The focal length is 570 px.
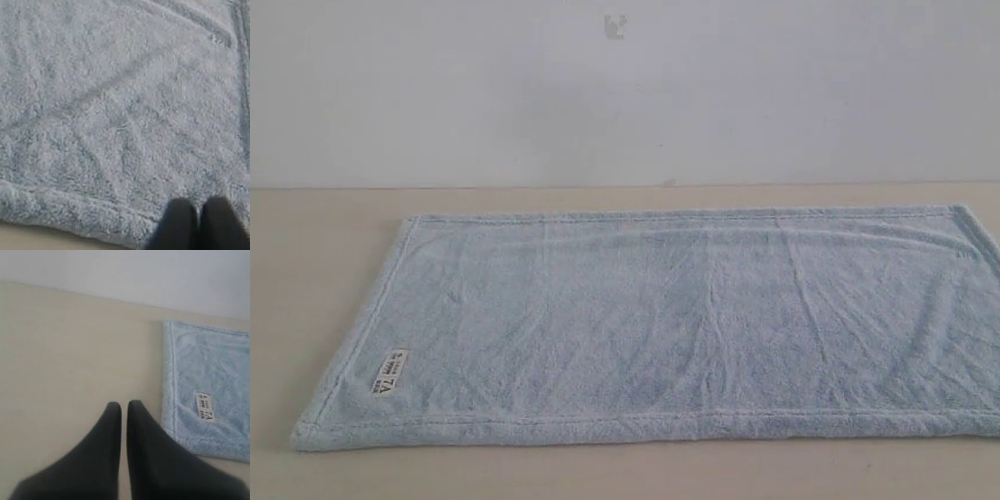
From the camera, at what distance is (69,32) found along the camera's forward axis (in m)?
0.465

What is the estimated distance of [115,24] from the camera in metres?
0.494

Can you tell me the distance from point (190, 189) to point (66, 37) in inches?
6.58

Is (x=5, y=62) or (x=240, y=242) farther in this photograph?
(x=5, y=62)

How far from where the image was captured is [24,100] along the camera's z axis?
39.3 centimetres

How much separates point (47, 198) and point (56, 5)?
0.689 ft

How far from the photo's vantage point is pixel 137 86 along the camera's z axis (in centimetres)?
43.7

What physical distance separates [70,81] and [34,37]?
0.054 m

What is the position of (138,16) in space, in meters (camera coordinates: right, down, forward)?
(0.012, -0.098, 0.515)

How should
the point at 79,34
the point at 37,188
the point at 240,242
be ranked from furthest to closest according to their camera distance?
the point at 79,34, the point at 37,188, the point at 240,242

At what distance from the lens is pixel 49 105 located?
39.5 centimetres

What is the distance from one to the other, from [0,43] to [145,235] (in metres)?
0.187

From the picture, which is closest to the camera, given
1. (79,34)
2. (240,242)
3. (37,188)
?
(240,242)

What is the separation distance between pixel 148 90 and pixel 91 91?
0.151ft

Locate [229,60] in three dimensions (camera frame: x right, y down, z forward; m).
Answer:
(0.094, -0.058, 0.504)

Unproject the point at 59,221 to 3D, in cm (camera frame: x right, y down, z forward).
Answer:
(-3.6, 5.4, 33.0)

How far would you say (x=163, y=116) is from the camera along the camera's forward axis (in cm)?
41.9

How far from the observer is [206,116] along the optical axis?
0.433m

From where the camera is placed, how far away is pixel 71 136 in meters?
0.379

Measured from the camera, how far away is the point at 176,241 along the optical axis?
9.6 cm

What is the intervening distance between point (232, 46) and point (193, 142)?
5.99 inches

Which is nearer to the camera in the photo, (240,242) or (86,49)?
(240,242)
